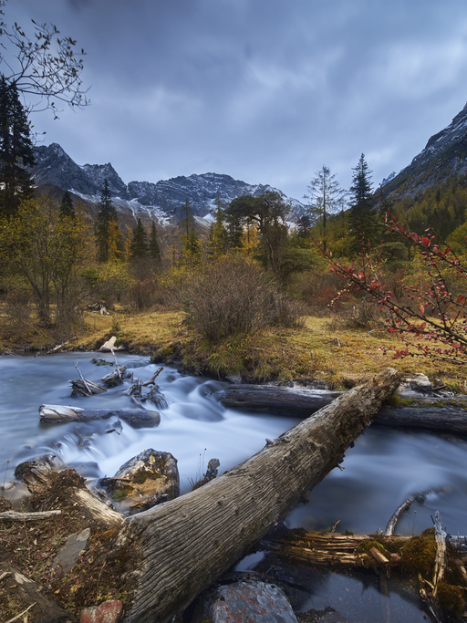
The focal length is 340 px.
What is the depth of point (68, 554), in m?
2.22
